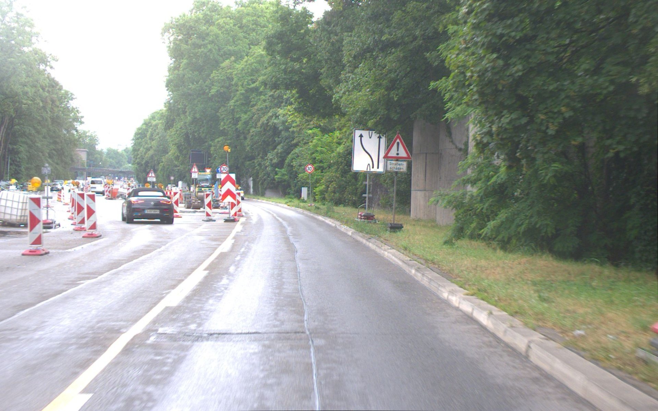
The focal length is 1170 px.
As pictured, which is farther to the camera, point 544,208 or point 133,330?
point 544,208

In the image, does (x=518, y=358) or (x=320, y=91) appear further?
(x=320, y=91)

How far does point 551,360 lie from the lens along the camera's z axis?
958 cm

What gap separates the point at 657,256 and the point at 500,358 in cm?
1305

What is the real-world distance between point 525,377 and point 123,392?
10.6ft

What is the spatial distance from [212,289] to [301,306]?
2.54 metres

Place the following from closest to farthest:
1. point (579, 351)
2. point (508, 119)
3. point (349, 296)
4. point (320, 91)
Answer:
point (579, 351)
point (349, 296)
point (508, 119)
point (320, 91)

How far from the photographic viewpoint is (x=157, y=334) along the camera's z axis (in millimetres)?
11831

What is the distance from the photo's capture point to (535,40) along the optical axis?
18.8 m

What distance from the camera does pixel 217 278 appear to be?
18693 millimetres

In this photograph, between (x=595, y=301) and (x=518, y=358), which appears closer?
(x=518, y=358)

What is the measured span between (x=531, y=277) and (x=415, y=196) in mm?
36614

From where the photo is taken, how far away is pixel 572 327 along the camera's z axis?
433 inches

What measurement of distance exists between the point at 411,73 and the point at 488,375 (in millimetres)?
38450

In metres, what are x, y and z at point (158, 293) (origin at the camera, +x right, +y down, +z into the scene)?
(-2.30, 1.25, 16.01)

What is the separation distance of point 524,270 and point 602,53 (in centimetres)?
347

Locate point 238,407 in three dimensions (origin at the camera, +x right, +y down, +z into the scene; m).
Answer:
(-0.61, 1.41, 8.09)

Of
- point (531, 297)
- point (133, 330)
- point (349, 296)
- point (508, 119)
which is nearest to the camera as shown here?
point (133, 330)

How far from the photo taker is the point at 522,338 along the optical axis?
35.8 feet

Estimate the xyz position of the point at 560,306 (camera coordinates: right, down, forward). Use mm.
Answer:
(2510, 1121, 12630)

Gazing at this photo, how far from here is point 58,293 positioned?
16026 mm

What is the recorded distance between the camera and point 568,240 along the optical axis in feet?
75.2

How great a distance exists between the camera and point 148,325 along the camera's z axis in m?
12.4
